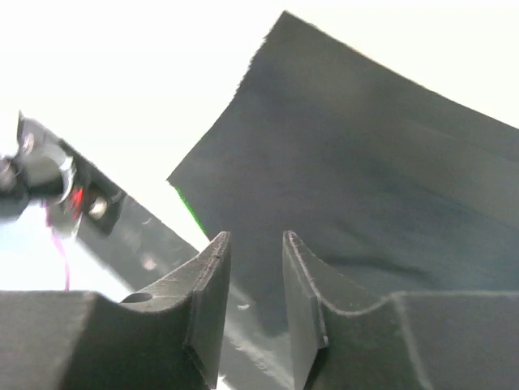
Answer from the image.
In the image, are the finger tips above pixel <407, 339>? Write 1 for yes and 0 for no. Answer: 1.
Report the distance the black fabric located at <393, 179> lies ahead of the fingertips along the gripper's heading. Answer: The black fabric located at <393, 179>: 0.081 meters.
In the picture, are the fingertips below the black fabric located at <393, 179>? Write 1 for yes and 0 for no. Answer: 1.
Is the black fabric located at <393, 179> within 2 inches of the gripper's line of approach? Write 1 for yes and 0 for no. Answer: 0
